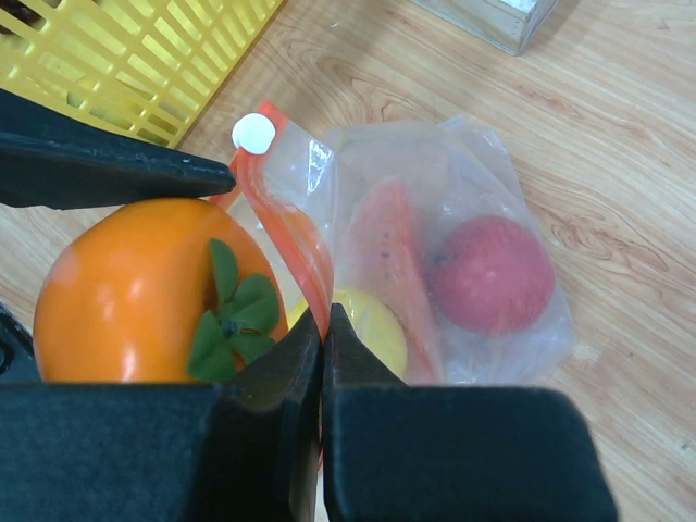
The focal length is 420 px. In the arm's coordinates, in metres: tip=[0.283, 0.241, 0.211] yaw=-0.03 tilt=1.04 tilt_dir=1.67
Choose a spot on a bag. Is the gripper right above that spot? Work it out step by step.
Bag: at (399, 222)
Where the gripper would land: (386, 320)
Gap right in the image ~ 0.012 m
Gap up in the image ~ 0.077 m
Image right, in the arm's axes = (cos(yaw), sin(yaw)) = (cos(-0.03), sin(-0.03)) = (1.000, -0.030)
Image up, in the arm's axes = (-sin(yaw), cos(yaw)) = (0.030, 1.000)
Move = gap right * image right + gap up * image up = 0.012 * (1.000, -0.030) + 0.077 * (0.030, 1.000) = (0.014, 0.077) m
Goal = tip + move = (0.283, 0.241) + (0.014, 0.077) = (0.297, 0.318) m
Length of the move = sqrt(0.014**2 + 0.077**2) = 0.078 m
Lined up (within 0.02 m)? 0.078 >= 0.02, so no
